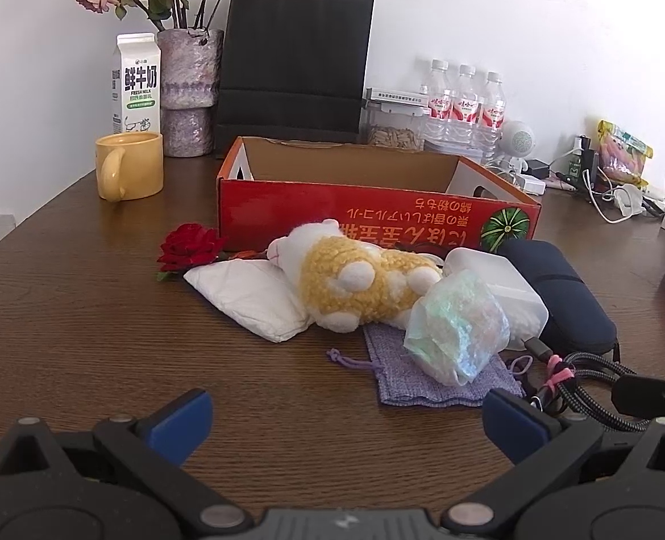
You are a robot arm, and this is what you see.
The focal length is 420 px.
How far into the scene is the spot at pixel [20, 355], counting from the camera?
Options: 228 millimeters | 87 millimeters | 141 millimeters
228 millimeters
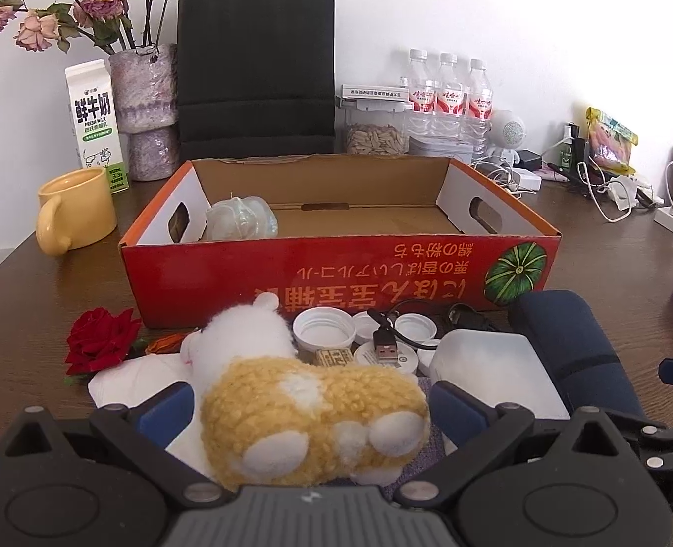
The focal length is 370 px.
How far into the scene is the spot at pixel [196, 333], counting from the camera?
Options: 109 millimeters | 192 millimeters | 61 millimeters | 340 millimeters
192 millimeters
